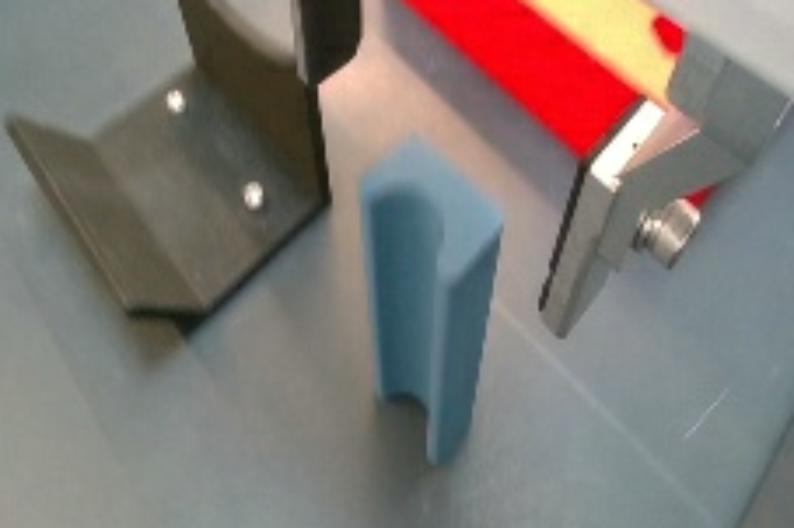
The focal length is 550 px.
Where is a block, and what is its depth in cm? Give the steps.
Pixel: (428, 236)
Edges: (427, 147), (449, 457)
Apparent size = √((449 − 427)² + (457 − 147)²) = 311 px
Actual size ≈ 10.3 cm
Distance = focal length × actual size ÷ apparent size = 550 × 10.3 ÷ 311 = 18.2 cm
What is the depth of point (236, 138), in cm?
29.9
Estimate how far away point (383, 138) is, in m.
0.308
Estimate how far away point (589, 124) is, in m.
0.283
